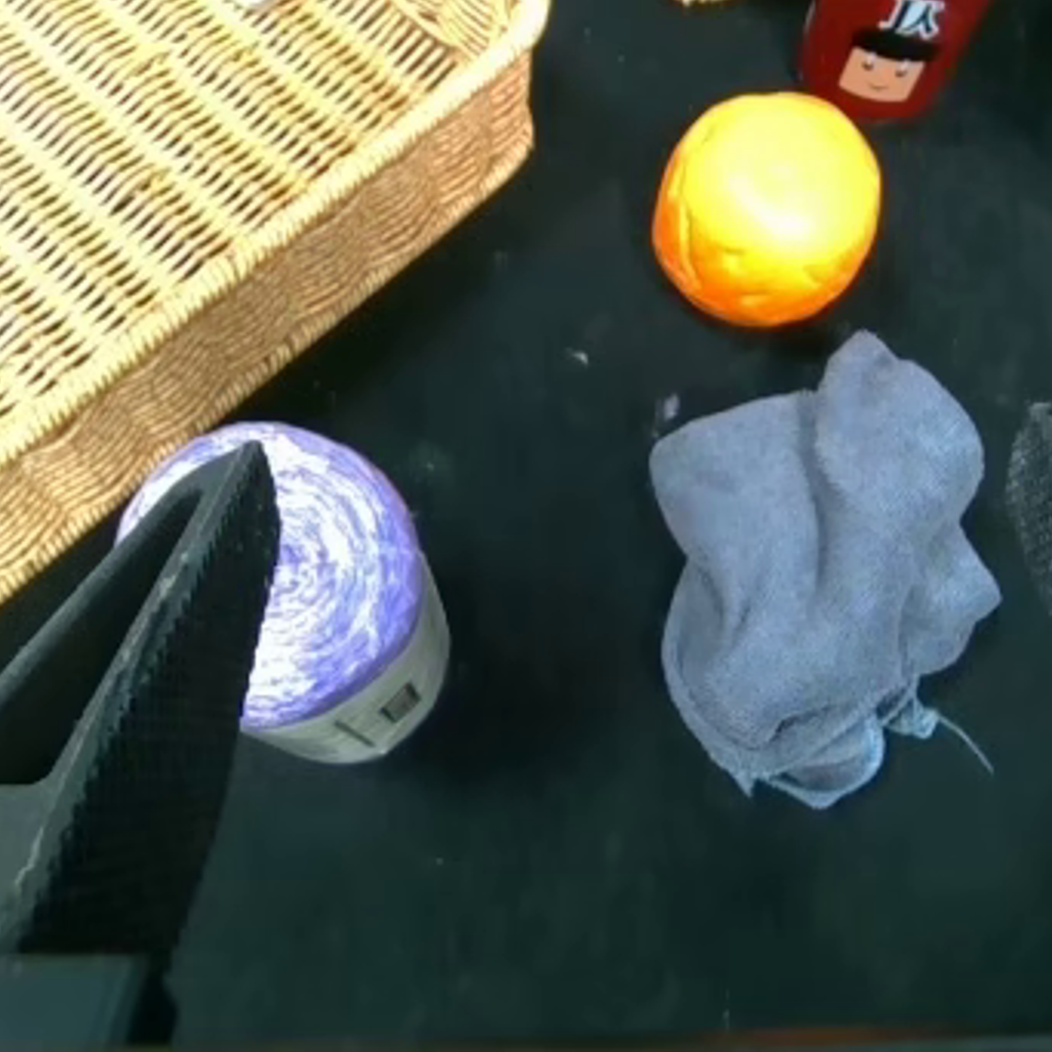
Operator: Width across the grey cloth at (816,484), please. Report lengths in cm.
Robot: ~9.4 centimeters
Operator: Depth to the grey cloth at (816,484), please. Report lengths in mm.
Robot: ~279 millimeters
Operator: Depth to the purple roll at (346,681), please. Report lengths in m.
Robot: ~0.196 meters
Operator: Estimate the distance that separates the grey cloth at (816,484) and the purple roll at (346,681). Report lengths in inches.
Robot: ~5.8 inches
